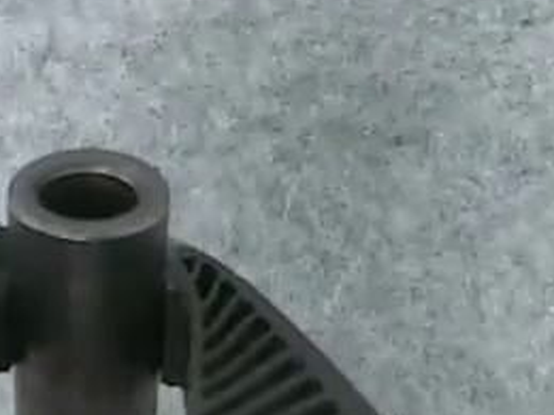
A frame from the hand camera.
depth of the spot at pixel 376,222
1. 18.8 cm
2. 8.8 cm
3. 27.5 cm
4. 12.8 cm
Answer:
3. 27.5 cm
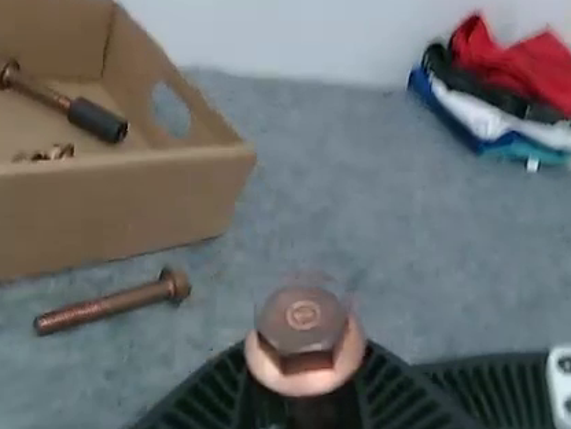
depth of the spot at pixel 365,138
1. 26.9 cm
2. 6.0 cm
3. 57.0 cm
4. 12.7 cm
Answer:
3. 57.0 cm
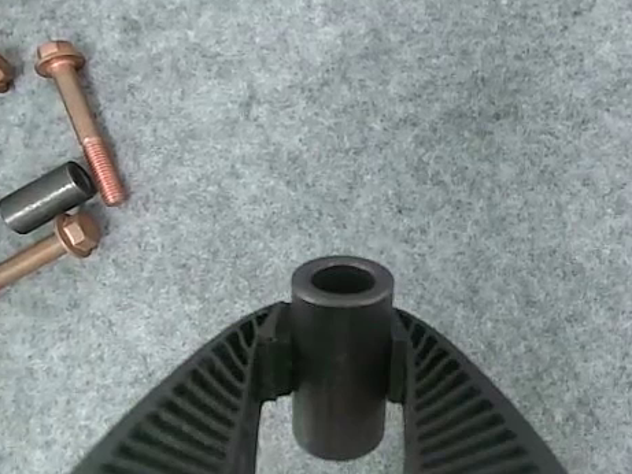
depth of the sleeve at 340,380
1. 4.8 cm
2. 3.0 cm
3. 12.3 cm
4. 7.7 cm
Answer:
3. 12.3 cm
